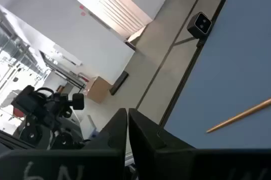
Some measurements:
Which way and how far, horizontally and vertically, to line the fingers up with the gold handle located at [243, 116]? [cm] Reply in plain English.
To line the gripper up with the gold handle located at [243, 116], it should move 17.1 centimeters right and 6.1 centimeters down.
